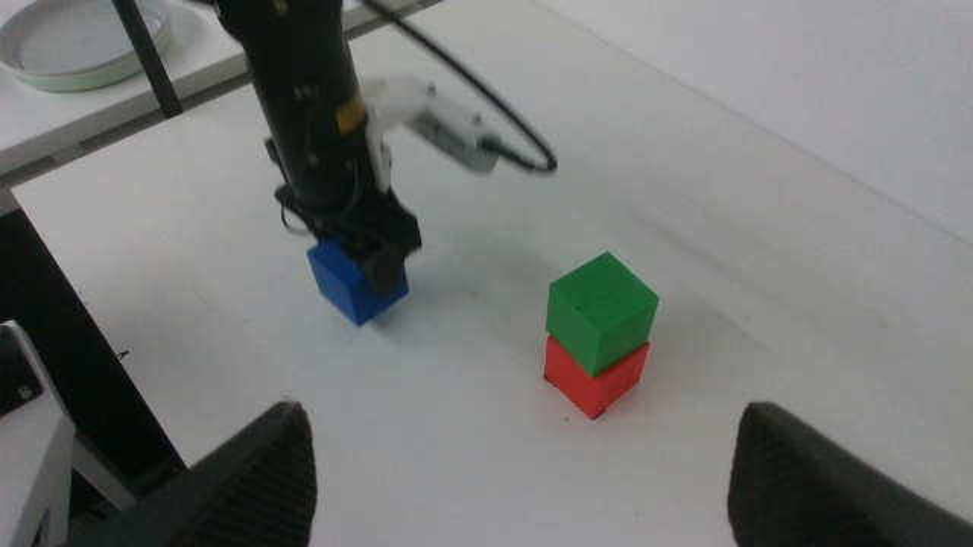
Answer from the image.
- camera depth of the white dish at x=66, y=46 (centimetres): 77.5
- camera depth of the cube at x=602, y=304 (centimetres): 41.6
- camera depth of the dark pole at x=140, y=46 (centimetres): 65.1
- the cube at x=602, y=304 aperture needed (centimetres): 6.5
